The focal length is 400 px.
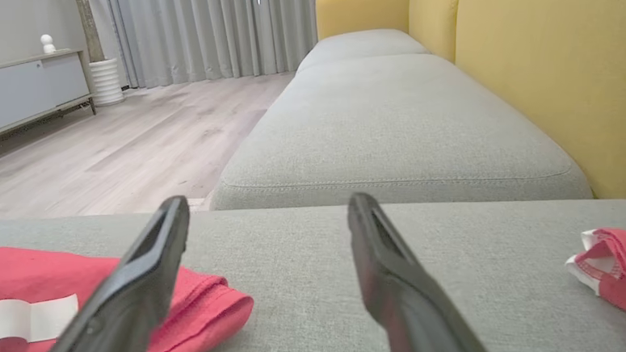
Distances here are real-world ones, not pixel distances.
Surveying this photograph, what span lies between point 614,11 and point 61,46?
347.0cm

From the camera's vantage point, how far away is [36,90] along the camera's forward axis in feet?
7.493

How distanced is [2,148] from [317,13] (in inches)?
87.90

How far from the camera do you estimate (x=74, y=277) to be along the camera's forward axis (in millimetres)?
266

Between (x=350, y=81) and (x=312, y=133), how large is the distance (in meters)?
0.434

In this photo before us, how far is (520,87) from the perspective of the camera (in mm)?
887

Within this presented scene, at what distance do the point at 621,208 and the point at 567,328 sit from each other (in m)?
0.234

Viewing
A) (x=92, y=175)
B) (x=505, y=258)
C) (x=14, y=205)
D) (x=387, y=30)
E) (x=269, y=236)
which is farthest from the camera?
(x=387, y=30)

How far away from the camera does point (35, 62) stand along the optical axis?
228.8cm

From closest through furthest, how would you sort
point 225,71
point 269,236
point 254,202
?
1. point 269,236
2. point 254,202
3. point 225,71

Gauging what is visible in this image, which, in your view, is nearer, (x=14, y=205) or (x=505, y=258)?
(x=505, y=258)

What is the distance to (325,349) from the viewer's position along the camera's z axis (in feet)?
0.826

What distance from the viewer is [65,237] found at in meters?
0.420

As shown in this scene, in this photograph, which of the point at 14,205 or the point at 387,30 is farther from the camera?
the point at 387,30

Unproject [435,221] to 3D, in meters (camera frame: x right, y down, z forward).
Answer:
(0.117, 0.044, 0.402)

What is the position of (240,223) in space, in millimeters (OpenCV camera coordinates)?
(-78, 51, 423)

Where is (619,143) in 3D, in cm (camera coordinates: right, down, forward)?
(40.3, -4.3, 56.9)

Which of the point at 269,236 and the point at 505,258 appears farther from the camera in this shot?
the point at 269,236

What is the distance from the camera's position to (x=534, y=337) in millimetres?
256

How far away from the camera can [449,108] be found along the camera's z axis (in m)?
0.804

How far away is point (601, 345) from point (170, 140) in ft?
6.681

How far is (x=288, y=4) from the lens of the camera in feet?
11.293

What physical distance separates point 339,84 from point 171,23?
3.087 meters
